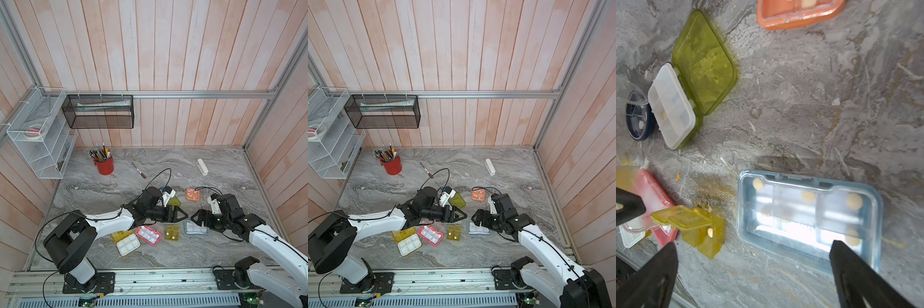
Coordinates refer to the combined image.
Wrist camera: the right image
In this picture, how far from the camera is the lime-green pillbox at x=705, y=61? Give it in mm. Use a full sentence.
The distance from the camera to the lime-green pillbox at x=705, y=61 is 208 millimeters.

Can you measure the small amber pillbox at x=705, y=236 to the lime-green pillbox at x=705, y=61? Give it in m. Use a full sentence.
Measured point to point, the small amber pillbox at x=705, y=236 and the lime-green pillbox at x=705, y=61 are 0.19 meters apart.

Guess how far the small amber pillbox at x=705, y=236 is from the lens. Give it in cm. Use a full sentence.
The small amber pillbox at x=705, y=236 appears at a camera distance of 21 centimeters.

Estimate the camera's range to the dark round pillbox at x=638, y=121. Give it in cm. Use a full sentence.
The camera is separated from the dark round pillbox at x=638, y=121 by 27 centimeters.

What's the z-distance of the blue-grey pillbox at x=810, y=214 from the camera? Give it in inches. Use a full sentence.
The camera sees the blue-grey pillbox at x=810, y=214 at a depth of 6 inches.

